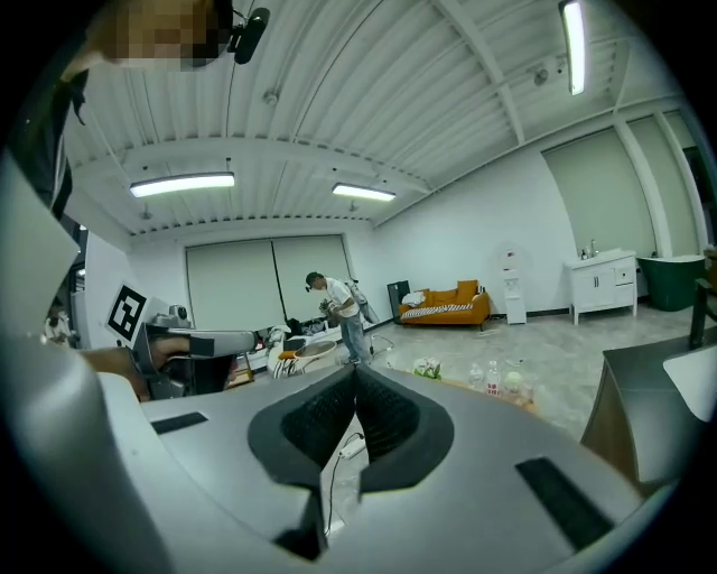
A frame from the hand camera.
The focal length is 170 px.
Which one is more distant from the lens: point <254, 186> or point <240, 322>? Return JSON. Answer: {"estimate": "point <240, 322>"}
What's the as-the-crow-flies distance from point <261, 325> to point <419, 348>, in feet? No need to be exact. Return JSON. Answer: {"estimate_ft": 10}
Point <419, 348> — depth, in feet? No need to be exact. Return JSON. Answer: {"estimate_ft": 8}
